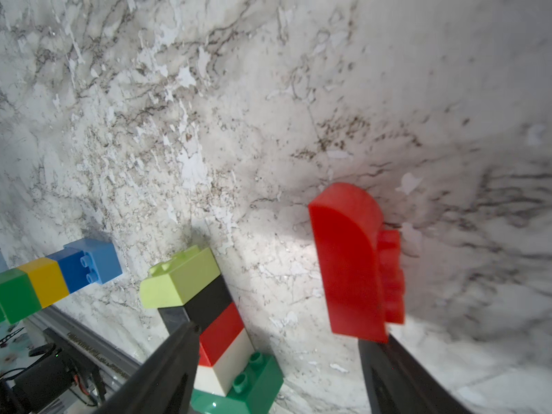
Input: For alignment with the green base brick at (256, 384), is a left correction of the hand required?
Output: yes
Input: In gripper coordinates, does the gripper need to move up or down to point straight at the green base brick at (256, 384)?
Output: down
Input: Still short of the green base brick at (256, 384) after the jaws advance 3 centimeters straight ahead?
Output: no
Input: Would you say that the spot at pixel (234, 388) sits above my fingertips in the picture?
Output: no
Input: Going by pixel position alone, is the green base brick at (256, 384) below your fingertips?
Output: yes
